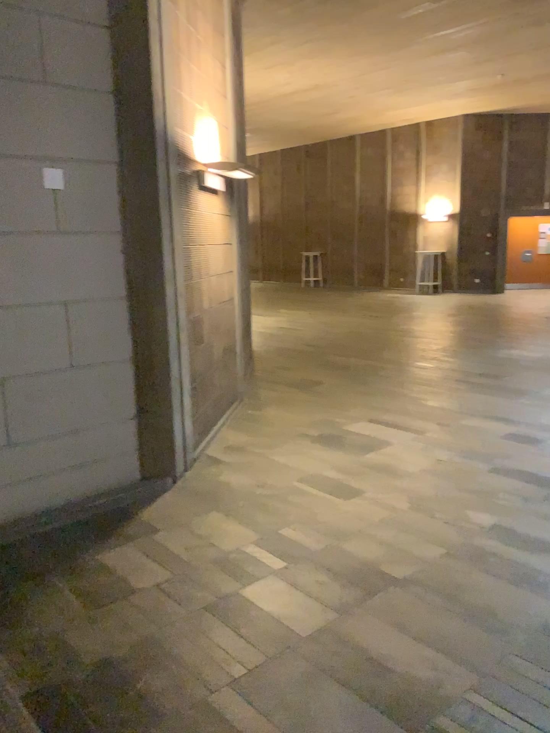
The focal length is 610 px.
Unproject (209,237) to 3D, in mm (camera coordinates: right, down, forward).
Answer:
(-504, -942, 4746)

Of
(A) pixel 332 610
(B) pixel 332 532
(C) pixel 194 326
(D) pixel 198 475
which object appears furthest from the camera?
(C) pixel 194 326

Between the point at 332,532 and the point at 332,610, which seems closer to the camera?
the point at 332,610

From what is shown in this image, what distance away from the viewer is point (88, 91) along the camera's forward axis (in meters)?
3.52

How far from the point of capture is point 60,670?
2.31 m

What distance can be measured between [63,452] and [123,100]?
2.15 m

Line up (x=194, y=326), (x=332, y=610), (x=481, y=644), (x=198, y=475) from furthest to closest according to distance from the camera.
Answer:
1. (x=194, y=326)
2. (x=198, y=475)
3. (x=332, y=610)
4. (x=481, y=644)

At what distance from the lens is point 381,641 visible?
242cm

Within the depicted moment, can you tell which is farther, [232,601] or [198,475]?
[198,475]

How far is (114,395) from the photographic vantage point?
12.8ft

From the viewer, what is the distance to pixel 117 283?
3.82 m

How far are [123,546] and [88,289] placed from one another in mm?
1531

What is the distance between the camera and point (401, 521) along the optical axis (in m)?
3.43

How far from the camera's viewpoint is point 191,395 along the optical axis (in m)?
4.49

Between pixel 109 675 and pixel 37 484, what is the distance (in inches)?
64.4

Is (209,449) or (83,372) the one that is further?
(209,449)

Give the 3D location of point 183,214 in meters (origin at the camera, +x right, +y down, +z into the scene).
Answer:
(-0.64, -1.01, 4.29)

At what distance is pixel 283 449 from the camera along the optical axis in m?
4.62

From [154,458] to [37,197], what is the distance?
178cm

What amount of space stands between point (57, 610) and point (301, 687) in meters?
1.16

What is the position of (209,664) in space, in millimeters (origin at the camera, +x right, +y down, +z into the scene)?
(-245, 1160, 2307)

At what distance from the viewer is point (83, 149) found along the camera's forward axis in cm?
354

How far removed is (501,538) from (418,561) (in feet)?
1.71
